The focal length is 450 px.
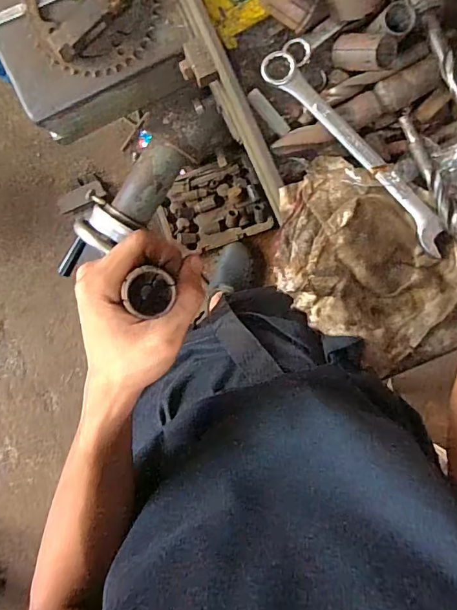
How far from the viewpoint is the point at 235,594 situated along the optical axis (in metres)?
0.26

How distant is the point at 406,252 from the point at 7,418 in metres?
1.44

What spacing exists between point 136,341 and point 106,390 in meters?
0.05

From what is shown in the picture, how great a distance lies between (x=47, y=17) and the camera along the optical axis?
482 millimetres

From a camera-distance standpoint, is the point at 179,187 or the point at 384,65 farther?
the point at 179,187

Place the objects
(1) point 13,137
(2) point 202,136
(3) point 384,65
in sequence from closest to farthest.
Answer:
1. (3) point 384,65
2. (2) point 202,136
3. (1) point 13,137

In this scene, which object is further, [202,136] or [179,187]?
[179,187]

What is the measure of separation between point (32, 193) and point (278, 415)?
1.26m

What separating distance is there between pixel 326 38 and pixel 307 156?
0.12m

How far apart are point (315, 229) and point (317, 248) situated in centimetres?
1.9

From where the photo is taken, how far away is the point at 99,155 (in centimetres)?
135.5

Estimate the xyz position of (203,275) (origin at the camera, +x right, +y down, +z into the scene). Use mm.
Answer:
(-78, -92, 1388)

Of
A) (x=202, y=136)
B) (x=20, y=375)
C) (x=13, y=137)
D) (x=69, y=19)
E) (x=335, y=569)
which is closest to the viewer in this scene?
(x=335, y=569)

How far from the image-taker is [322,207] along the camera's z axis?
440 mm

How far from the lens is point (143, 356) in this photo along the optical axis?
0.28 m

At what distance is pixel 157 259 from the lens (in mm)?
275

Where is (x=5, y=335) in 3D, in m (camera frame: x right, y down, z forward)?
(-0.721, 0.097, 1.415)

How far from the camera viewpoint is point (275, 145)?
1.465 feet

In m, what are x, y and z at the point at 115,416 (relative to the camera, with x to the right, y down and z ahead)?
(-0.078, 0.076, 0.310)

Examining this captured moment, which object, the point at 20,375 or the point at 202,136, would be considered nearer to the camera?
the point at 202,136

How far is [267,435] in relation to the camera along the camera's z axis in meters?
0.36

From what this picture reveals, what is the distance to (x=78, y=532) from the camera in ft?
1.14

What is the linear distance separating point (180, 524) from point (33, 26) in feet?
1.76
